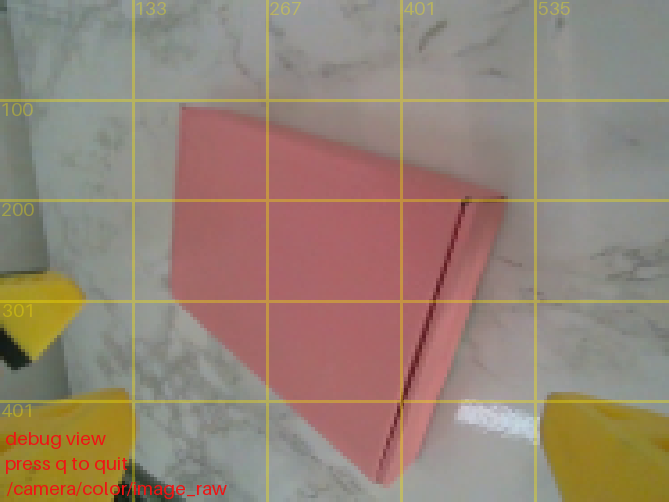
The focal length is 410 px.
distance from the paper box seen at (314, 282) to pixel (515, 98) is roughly 10.9cm
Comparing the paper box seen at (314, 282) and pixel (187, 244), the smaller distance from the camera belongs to the paper box seen at (314, 282).
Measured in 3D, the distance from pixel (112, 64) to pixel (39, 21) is 24.8cm.
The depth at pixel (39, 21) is 52.3cm.
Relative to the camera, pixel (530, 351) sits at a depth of 15.5cm.
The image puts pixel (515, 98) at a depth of 14.7cm.
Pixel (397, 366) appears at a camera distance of 16.1cm.
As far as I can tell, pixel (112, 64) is 38.4cm from the camera.
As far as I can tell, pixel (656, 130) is 12.1cm from the camera.
